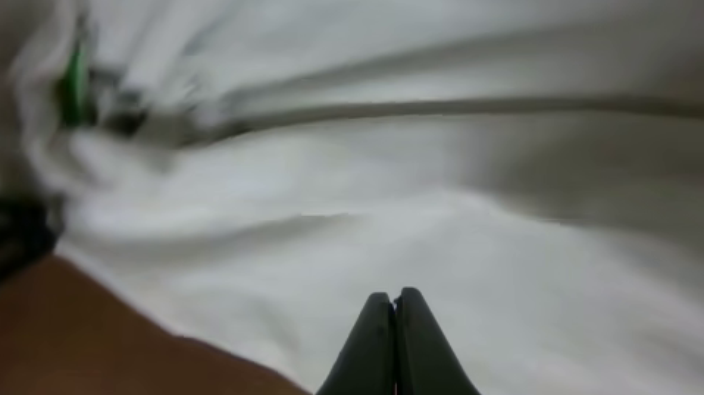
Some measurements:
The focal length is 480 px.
For the next grasp on the white fabric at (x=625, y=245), shift left or shift right?

right

What is the forward (approach-axis) distance from the jaw tips to the white fabric in centimeters? Number only.

2.7

